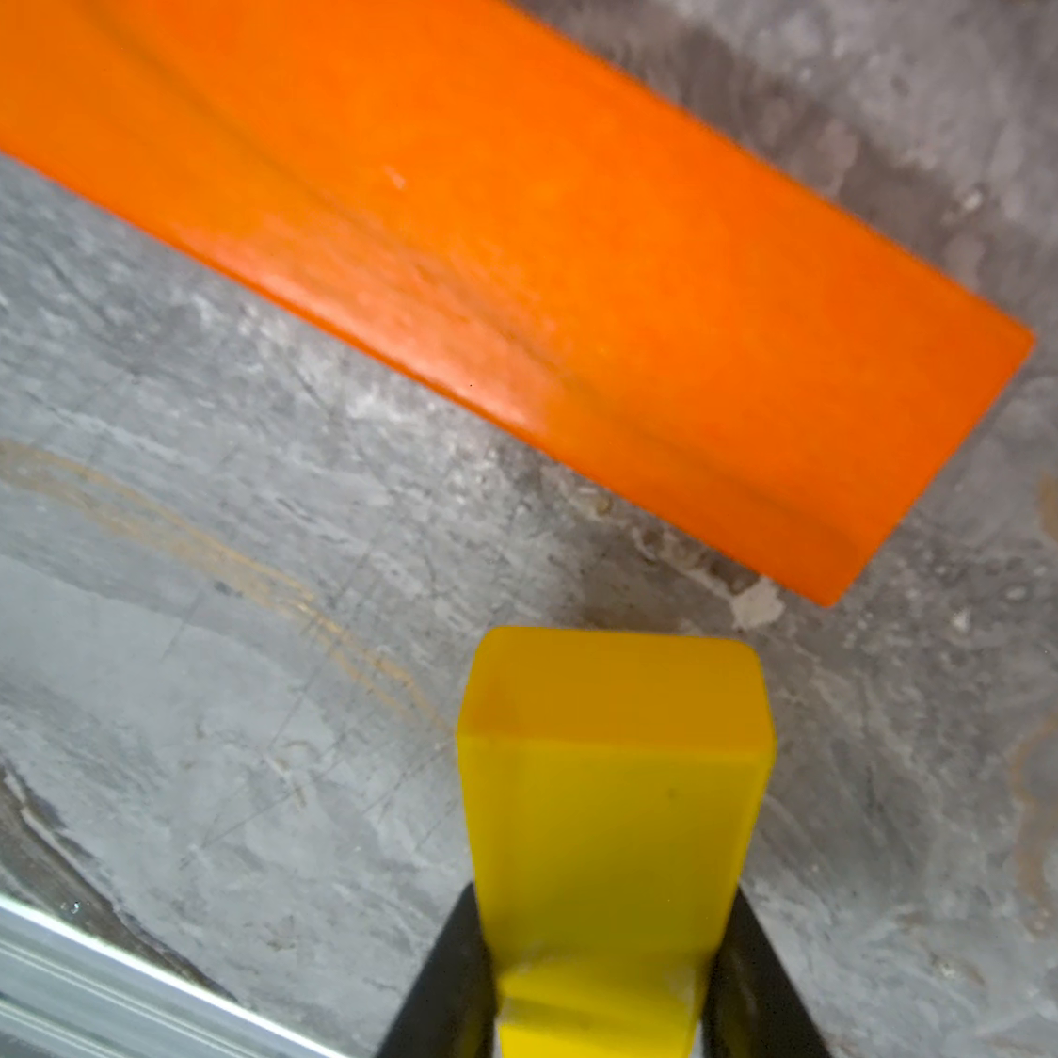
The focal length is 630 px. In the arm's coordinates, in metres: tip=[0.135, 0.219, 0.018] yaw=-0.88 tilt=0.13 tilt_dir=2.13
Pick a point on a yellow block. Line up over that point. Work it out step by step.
Yellow block: pixel (615, 782)
Going straight down, the gripper lands at: (607, 917)
Error right in the picture ≈ 0.003 m
Error up in the picture ≈ 0.041 m
Picture right, in the arm's axes = (cos(yaw), sin(yaw)) = (cos(-0.88), sin(-0.88)) = (0.637, -0.771)
Picture up, in the arm's axes = (-sin(yaw), cos(yaw)) = (0.771, 0.637)
Move = error right × picture right + error up × picture up = 0.003 × (0.637, -0.771) + 0.041 × (0.771, 0.637) = (0.034, 0.024) m
Goal = tip + move = (0.135, 0.219) + (0.034, 0.024) = (0.169, 0.243) m
Distance to move = √(0.034² + 0.024²) = 0.042 m
Already lined up (within 0.02 m)? 0.042 ≥ 0.02, so no
